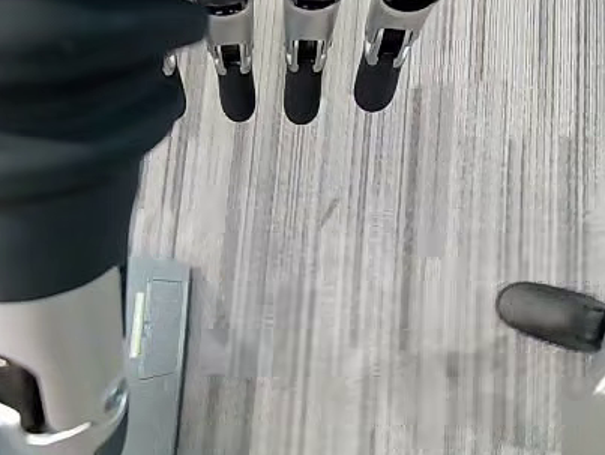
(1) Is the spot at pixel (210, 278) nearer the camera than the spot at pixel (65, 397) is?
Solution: no
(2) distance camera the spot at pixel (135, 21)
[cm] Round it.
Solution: about 5 centimetres
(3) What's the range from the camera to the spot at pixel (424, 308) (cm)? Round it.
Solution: about 66 centimetres
